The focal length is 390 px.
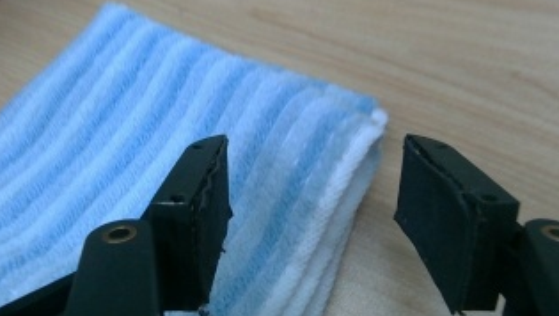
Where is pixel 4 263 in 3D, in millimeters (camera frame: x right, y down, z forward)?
(-76, 29, 108)

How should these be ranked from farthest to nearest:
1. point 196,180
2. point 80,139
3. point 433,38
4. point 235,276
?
point 433,38 > point 80,139 > point 235,276 > point 196,180

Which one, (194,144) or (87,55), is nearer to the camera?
(194,144)

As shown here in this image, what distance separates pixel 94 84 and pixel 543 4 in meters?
0.18

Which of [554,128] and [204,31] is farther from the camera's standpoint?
[204,31]

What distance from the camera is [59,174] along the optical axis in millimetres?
125

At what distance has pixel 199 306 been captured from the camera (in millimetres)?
75

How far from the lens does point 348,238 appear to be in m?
0.12

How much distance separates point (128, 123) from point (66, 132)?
0.073 feet

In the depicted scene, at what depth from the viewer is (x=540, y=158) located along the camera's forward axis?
0.417ft

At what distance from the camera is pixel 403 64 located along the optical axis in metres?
0.15

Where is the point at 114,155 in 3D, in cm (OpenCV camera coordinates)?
(-5.4, -0.1, 12.6)

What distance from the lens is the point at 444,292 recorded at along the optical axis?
8.1cm

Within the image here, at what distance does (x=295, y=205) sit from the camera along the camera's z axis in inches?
4.20

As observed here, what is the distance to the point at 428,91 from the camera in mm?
146

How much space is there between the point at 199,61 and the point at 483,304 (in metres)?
0.10

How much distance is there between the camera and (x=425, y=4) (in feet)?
0.55

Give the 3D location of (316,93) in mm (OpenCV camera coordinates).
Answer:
(11, -20, 116)

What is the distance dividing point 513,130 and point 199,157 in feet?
0.36

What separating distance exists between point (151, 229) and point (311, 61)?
0.11m

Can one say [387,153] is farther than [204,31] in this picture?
No

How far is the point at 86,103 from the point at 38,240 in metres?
0.05

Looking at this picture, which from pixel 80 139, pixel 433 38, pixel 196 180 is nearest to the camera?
pixel 196 180
